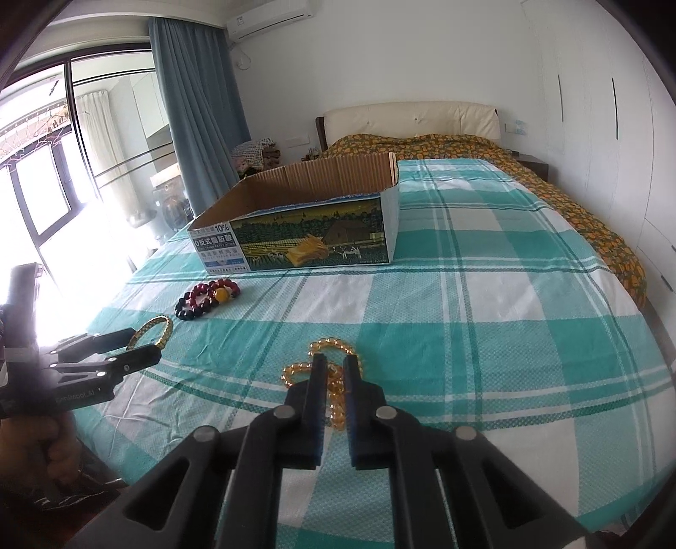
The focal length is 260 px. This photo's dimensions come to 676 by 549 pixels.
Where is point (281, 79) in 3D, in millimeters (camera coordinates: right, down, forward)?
(-523, -2153, 1935)

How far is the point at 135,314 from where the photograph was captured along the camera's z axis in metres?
0.335

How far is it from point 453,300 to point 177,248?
57.1 centimetres

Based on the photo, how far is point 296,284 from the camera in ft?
0.987

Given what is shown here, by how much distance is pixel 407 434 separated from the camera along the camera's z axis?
0.208ft

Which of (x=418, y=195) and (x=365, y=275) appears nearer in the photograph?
(x=365, y=275)

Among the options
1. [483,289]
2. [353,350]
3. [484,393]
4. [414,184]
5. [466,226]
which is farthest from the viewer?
[414,184]

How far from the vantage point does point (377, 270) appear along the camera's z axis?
0.955 feet

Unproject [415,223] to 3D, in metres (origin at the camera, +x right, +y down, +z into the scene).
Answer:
(0.121, -0.101, 0.360)

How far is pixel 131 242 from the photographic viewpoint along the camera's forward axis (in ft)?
7.725

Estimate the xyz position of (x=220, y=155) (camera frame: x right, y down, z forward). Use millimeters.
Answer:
(-905, -1098, 1731)

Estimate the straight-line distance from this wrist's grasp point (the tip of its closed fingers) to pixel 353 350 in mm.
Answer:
79

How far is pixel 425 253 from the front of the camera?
0.298m

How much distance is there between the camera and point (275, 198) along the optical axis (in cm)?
47.5

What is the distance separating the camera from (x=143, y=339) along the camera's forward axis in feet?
0.909

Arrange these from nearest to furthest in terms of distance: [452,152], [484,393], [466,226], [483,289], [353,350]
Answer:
1. [484,393]
2. [353,350]
3. [483,289]
4. [466,226]
5. [452,152]

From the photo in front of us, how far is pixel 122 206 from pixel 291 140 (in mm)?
2150

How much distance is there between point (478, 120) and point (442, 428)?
2.601 meters

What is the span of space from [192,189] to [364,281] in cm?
193.0

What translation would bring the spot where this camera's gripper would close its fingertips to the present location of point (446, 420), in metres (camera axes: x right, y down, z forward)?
(0.073, 0.048, 0.015)

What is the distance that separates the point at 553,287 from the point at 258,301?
1.087ft

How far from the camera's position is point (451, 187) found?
45.7cm

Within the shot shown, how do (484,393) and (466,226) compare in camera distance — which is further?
(466,226)

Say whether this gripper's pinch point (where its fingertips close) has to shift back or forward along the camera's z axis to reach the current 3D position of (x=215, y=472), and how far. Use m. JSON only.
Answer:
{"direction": "back", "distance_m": 0.078}

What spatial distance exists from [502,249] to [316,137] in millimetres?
2574

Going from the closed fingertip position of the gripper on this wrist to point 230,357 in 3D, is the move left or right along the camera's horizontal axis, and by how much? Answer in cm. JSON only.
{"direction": "left", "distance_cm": 10.0}

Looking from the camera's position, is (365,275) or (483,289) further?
(365,275)
